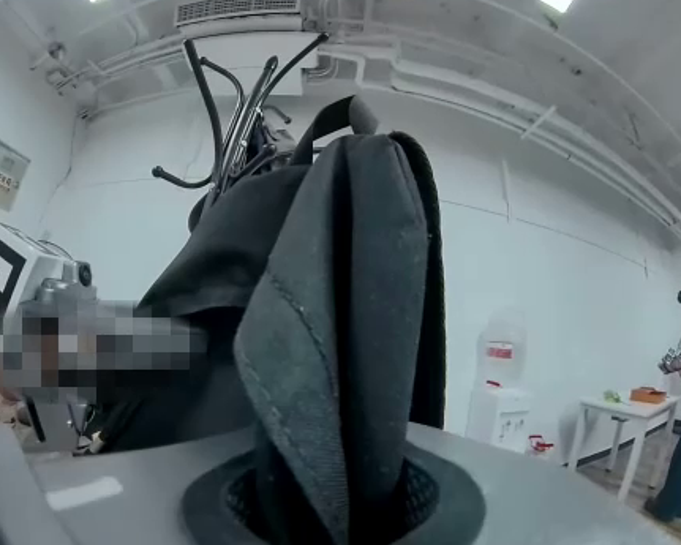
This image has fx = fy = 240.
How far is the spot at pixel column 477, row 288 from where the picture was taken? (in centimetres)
150 centimetres
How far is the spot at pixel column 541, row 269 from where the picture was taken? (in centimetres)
155 centimetres
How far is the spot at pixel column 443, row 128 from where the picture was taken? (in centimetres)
175 centimetres
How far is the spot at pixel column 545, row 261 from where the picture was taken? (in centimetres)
157 centimetres
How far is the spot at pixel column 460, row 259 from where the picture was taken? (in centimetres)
154 centimetres
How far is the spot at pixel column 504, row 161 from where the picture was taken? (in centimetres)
173 centimetres
